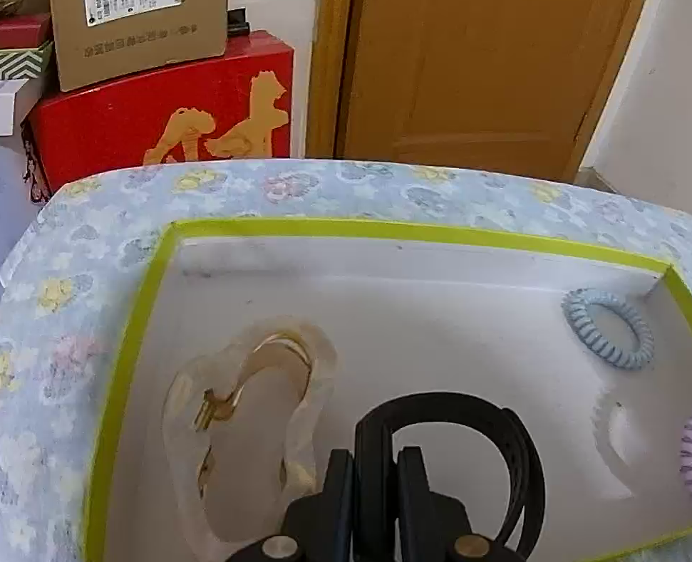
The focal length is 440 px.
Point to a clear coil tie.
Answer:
(615,429)

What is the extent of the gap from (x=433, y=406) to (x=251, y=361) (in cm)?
7.5

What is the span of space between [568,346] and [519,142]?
3.495ft

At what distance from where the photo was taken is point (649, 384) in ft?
0.607

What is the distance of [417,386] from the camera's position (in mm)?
175

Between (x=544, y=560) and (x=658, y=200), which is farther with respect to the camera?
(x=658, y=200)

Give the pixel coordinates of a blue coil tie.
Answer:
(608, 329)

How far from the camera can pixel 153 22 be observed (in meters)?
0.478

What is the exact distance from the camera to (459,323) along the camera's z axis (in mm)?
204

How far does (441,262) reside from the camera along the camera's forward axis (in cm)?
22.0

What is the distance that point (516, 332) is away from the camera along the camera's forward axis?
20.2 cm

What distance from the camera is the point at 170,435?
13.2 centimetres

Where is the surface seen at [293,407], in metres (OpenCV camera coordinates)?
(-0.021, 0.048, 0.164)

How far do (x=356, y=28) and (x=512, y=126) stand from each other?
530 millimetres

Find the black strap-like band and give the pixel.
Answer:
[451, 429]

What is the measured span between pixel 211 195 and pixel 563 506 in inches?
9.93

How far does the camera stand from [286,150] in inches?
28.45

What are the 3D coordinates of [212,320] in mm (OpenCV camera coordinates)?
(-61, 17, 194)

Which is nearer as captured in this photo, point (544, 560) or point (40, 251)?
point (544, 560)

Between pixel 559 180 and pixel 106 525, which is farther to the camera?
pixel 559 180
